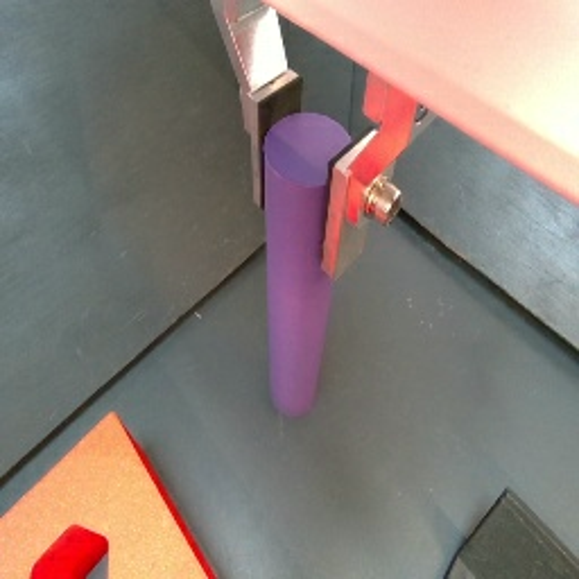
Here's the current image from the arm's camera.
Quick one: depth of the spot at (x=62, y=213)? Reply in plain English. 22.0 cm or so.
does the camera sit more than 51 cm from the spot at (x=426, y=240)
Write 1 for yes and 0 for no. 0
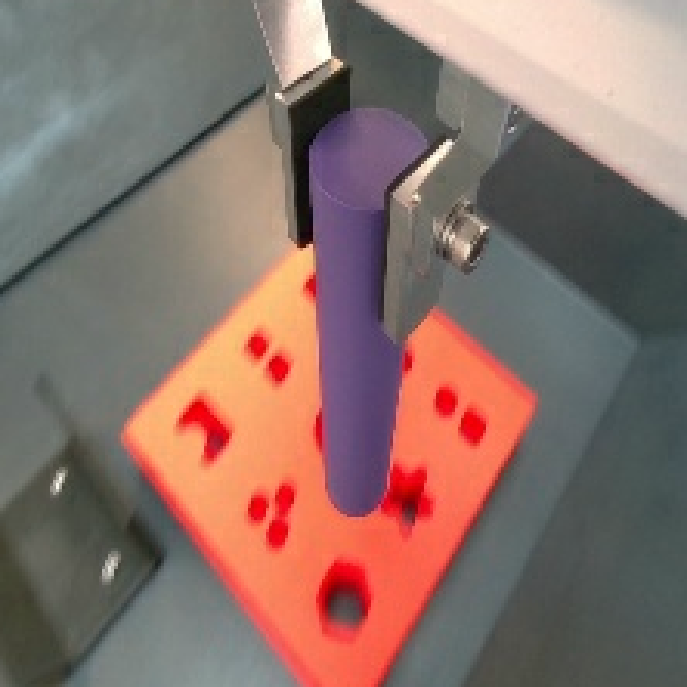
Quick one: depth of the spot at (x=679, y=273)? Reply in plain English. 42.0 cm or so.
does the camera sit more than 63 cm from the spot at (x=311, y=617)
Write 1 for yes and 0 for no. 0
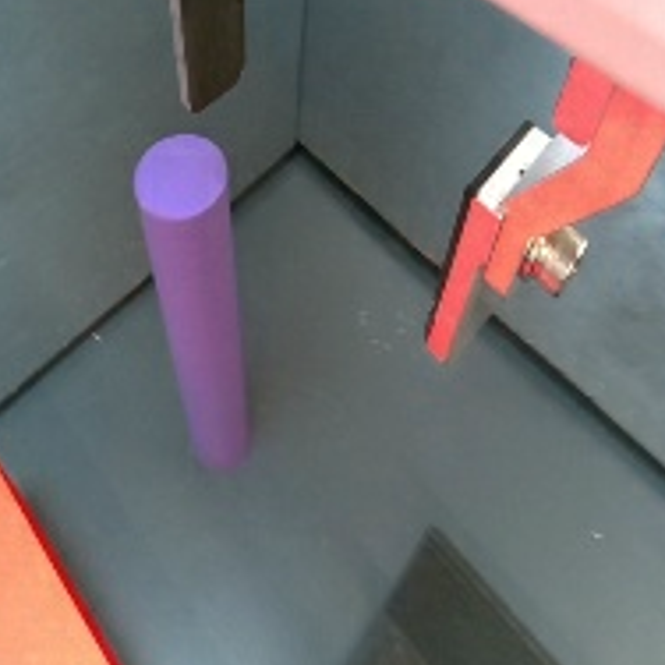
Quick one: depth of the spot at (x=61, y=450)? Reply in plain English. 29.8 cm or so.
does the camera sit more than 20 cm from the spot at (x=136, y=380)
Write 1 for yes and 0 for no. 1
